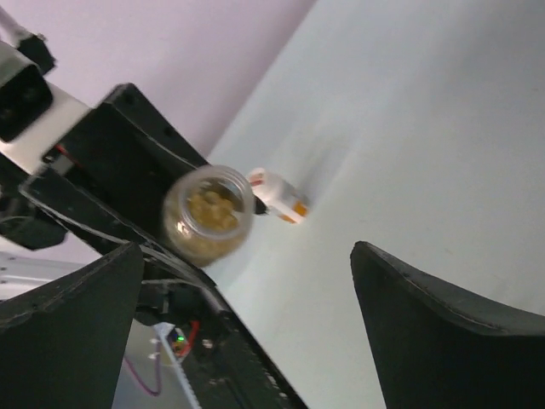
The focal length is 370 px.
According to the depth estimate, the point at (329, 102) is sixty-four centimetres from the camera.
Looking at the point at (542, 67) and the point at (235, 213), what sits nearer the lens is the point at (235, 213).
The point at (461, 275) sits forty centimetres from the camera.
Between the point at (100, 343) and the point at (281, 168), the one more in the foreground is the point at (100, 343).
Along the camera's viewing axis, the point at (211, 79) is eighty-one centimetres out.
